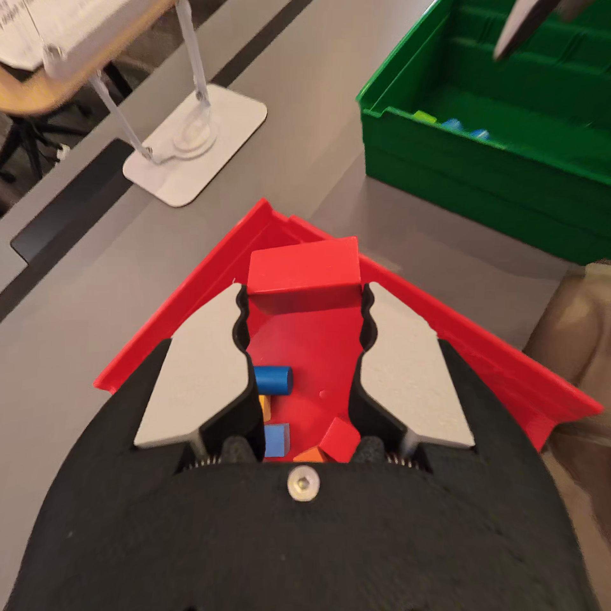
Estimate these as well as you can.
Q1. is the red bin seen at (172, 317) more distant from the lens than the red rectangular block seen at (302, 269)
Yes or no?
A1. yes

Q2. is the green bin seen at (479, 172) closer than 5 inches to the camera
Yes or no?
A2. no

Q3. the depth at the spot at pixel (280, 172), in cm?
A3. 37.8

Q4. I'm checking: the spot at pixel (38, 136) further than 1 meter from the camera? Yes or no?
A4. yes

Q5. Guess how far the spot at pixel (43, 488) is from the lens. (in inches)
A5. 11.5

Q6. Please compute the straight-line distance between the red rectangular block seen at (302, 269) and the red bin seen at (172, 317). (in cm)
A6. 15.3

